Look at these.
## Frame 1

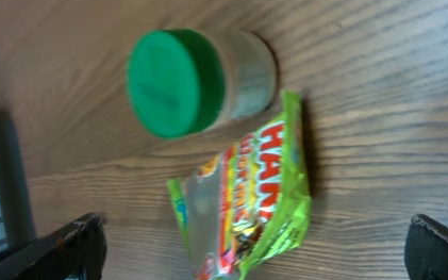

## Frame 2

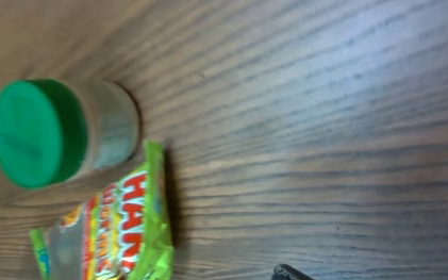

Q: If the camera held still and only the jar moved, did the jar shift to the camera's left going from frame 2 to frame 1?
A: no
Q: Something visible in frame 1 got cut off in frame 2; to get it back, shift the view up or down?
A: down
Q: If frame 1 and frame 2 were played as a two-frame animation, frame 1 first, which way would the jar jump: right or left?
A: left
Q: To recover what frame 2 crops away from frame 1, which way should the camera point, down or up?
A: down
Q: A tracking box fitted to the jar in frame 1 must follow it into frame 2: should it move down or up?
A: down
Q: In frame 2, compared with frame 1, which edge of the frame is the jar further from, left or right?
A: right
